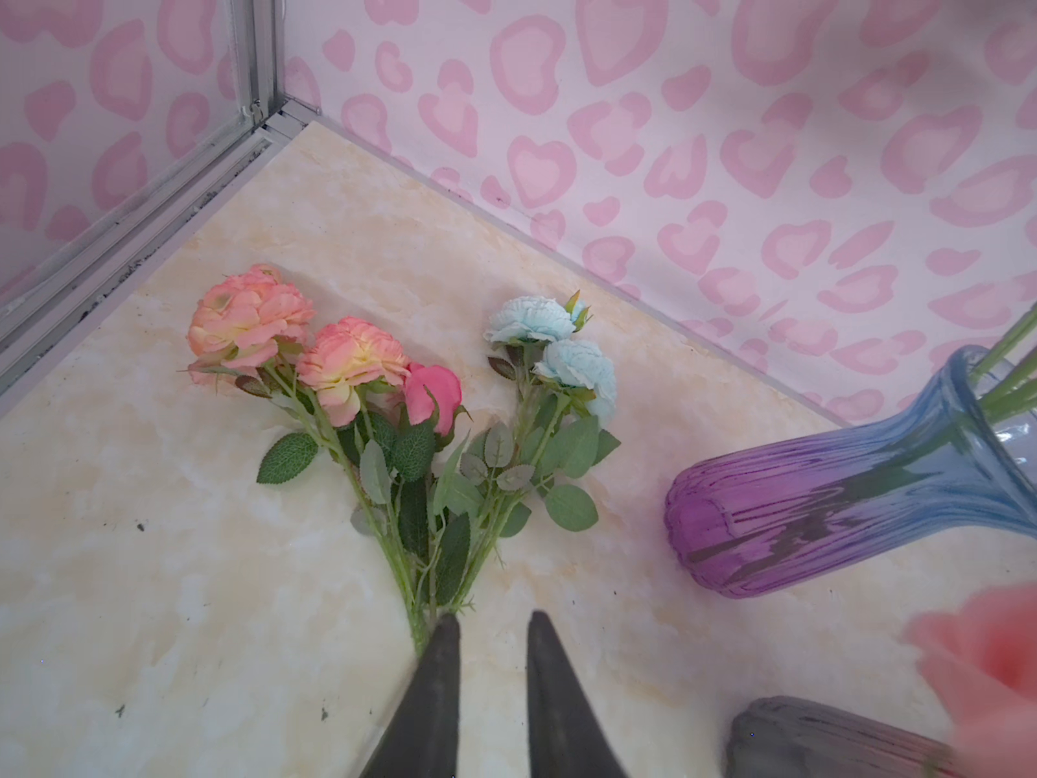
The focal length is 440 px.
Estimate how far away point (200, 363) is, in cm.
24.8
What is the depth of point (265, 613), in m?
0.25
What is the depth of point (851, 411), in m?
0.58
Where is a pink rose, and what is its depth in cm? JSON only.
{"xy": [431, 379], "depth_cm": 31.0}
